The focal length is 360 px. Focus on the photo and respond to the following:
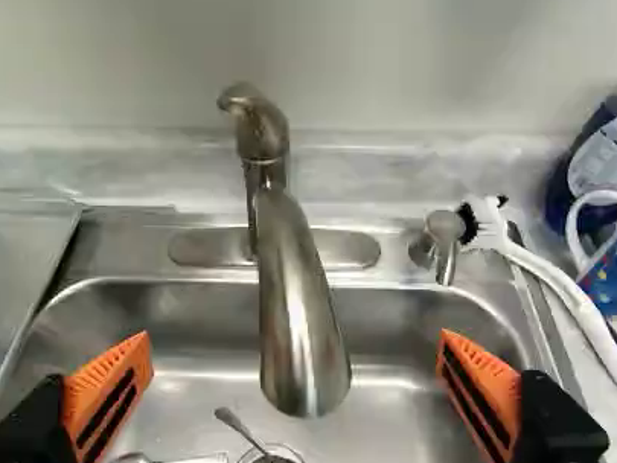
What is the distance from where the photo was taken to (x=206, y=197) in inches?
19.12

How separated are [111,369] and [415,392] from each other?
0.46m

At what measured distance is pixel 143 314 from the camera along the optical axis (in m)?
0.47

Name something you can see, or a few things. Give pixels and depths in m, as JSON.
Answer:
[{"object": "faucet", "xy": [299, 312], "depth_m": 0.188}, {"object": "white brush", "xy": [582, 312], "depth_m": 0.385}, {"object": "metal tray", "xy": [19, 277], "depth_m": 0.411}]

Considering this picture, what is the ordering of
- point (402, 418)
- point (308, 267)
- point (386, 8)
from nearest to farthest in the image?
point (308, 267), point (386, 8), point (402, 418)

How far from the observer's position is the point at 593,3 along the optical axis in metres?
0.34

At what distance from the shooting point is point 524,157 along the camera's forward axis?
0.44 m

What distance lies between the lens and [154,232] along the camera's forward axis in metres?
0.46

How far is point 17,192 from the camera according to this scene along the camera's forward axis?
476 millimetres

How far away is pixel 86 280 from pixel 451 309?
17.17 inches

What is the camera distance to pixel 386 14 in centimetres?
34.6

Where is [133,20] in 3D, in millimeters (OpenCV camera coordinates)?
(-165, -197, 345)

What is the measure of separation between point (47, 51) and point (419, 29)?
14.47 inches

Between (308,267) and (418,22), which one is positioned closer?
(308,267)

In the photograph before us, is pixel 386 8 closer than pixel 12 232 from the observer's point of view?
Yes

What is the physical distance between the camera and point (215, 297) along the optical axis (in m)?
0.44

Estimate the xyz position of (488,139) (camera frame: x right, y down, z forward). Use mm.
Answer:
(208, -106, 442)

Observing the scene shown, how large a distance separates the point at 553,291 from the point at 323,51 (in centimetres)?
36.0
